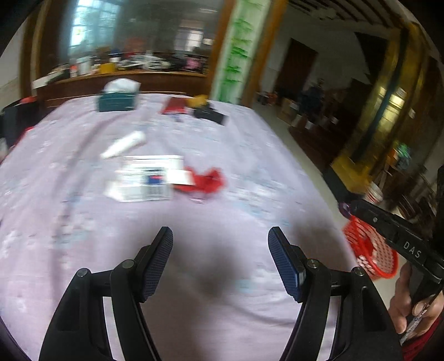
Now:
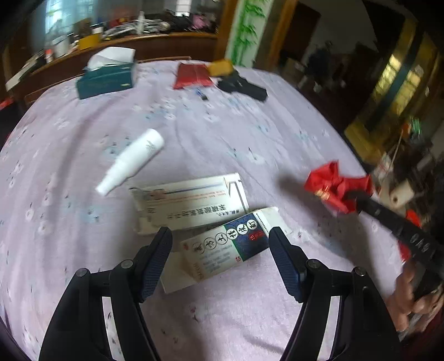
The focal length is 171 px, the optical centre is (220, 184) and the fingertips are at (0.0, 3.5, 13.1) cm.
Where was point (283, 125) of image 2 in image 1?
[231, 138]
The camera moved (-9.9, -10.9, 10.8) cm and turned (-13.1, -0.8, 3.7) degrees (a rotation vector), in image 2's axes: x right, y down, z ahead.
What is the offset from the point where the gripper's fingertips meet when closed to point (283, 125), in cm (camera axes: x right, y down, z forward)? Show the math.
Match in image 1: (231, 138)
Lens distortion: too large to triangulate
Estimated depth ≈ 30.1 cm
Right of the camera ≈ 12.2 cm
Down from the camera ≈ -11.5 cm
Offset = (right, down, depth) − fingertips = (12.2, -11.5, 30.1) − (0.0, 3.5, 13.1) = (12.2, -15.0, 17.0) cm
Between the fingers? no
